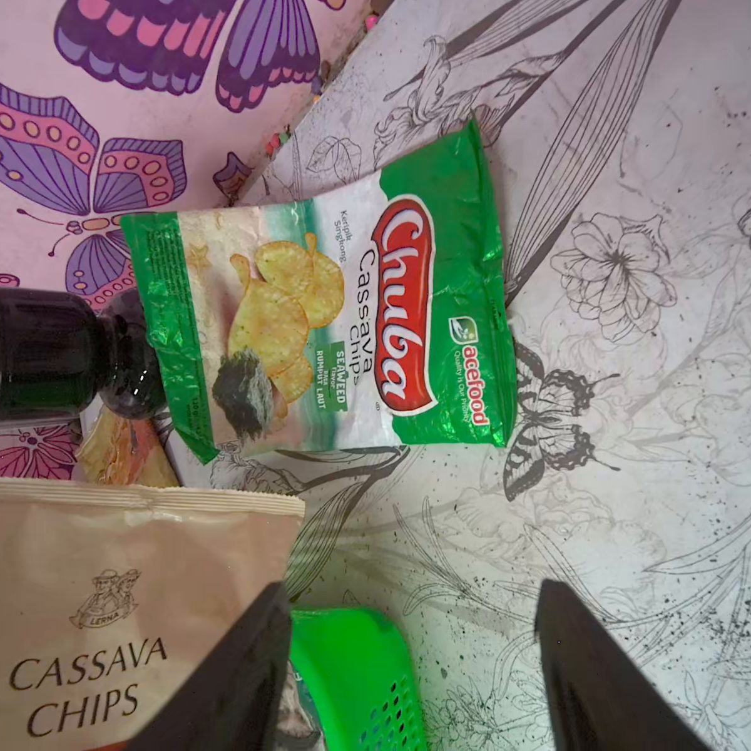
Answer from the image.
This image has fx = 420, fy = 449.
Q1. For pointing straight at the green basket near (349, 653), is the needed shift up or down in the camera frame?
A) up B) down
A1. B) down

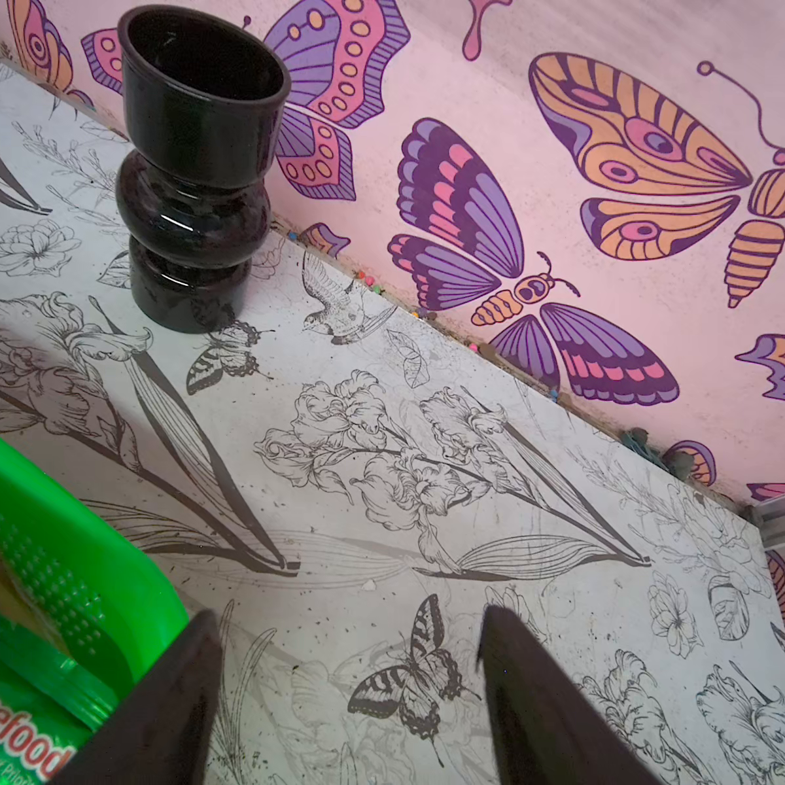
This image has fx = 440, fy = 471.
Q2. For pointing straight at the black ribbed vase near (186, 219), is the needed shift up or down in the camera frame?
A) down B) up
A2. B) up

